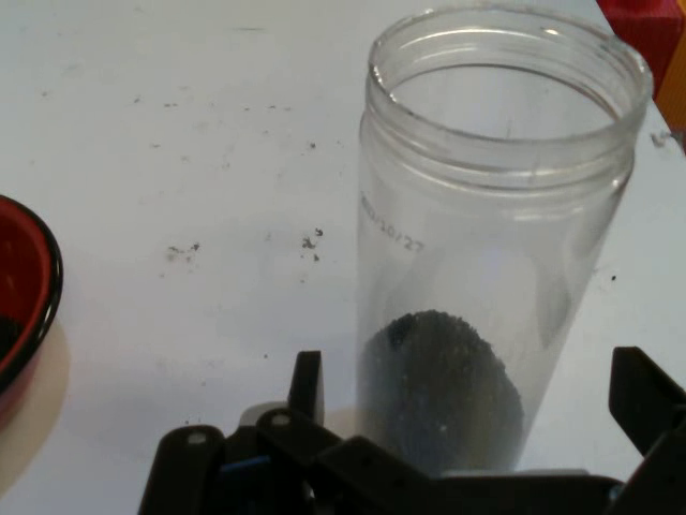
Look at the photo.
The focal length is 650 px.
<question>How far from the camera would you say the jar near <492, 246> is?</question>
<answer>approx. 0.147 meters</answer>
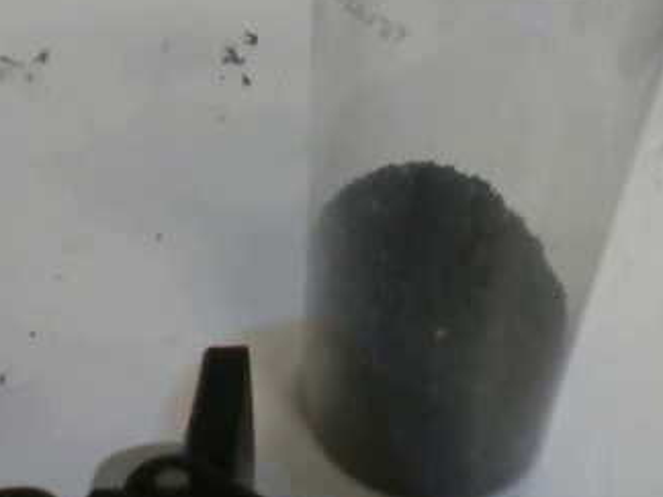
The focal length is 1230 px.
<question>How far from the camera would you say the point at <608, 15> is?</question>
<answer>approx. 0.190 meters</answer>
